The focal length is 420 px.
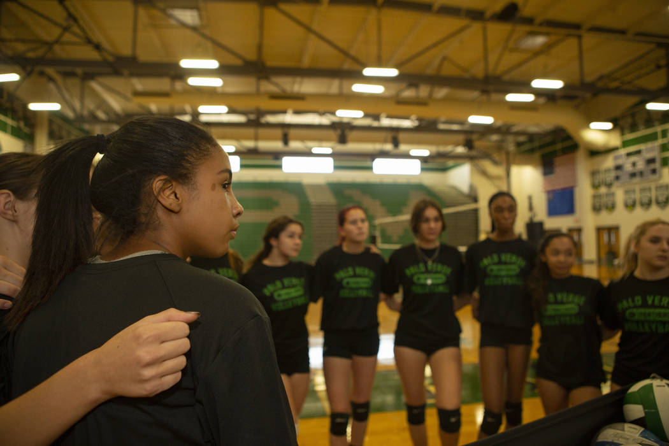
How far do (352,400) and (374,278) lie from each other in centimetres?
104

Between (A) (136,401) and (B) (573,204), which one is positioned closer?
(A) (136,401)

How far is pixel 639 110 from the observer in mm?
14570

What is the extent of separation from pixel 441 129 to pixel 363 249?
45.1 feet

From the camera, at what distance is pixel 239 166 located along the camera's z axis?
2122cm

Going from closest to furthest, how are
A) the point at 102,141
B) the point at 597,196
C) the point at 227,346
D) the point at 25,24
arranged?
the point at 227,346
the point at 102,141
the point at 25,24
the point at 597,196

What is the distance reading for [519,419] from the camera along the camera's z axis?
3477 millimetres

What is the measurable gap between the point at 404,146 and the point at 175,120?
2120cm

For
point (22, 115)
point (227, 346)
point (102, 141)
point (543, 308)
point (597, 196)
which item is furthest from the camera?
point (597, 196)

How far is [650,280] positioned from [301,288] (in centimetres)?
259

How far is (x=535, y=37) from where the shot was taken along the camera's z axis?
425 inches

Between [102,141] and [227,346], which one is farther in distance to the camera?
[102,141]

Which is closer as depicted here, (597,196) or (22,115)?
(22,115)

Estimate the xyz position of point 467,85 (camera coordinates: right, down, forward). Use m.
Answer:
(3.32, -3.45, 10.51)

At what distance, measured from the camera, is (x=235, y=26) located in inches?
412

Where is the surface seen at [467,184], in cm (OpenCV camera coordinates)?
(735, -213, 2323)

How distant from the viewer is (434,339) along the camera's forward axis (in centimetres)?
338

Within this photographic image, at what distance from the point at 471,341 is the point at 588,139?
37.9ft

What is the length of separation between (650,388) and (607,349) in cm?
525

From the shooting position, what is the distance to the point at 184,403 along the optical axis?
0.88 m

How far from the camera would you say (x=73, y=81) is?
13305 millimetres

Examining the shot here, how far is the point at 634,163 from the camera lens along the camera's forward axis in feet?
48.5

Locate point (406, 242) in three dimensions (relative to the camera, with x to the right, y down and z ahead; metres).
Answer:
(3.43, 0.92, 19.92)
